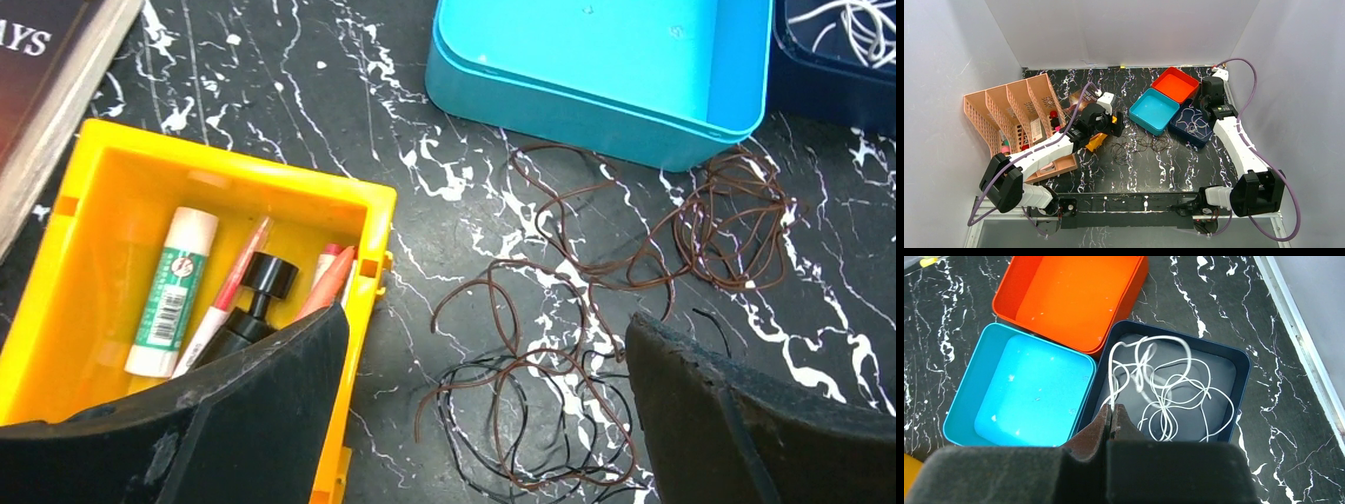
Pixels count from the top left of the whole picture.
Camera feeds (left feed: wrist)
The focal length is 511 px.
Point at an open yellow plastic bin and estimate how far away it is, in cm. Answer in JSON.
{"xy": [236, 171], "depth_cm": 19.8}
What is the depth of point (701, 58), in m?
0.339
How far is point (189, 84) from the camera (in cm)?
27.4
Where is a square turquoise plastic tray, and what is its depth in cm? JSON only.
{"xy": [564, 100], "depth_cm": 26.5}
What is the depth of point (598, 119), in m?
0.278
